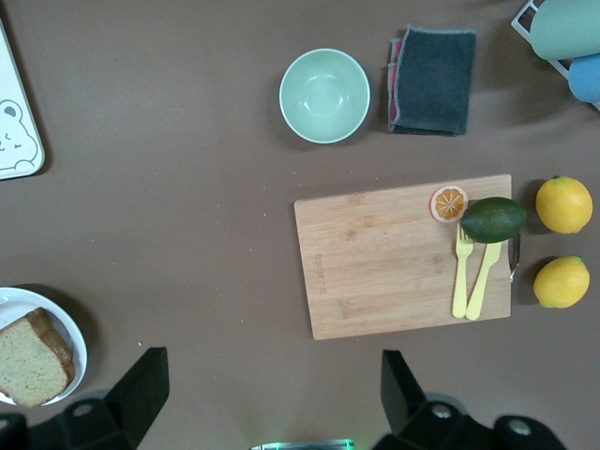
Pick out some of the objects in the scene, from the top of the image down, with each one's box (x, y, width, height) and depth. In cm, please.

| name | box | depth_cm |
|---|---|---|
| white bear tray | [0, 22, 44, 157] | 55.1 |
| dark teal cloth | [389, 25, 86, 111] | 50.4 |
| mint green bowl | [279, 49, 91, 94] | 51.4 |
| wooden cutting board | [294, 174, 217, 165] | 57.4 |
| yellow lemon | [535, 176, 57, 57] | 50.9 |
| orange citrus slice | [429, 185, 40, 38] | 54.6 |
| green avocado | [460, 197, 67, 47] | 49.4 |
| yellow fork | [452, 224, 21, 94] | 55.8 |
| yellow lemon | [533, 256, 57, 52] | 53.8 |
| white plate | [0, 288, 87, 117] | 60.5 |
| bread slice | [0, 308, 75, 99] | 58.6 |

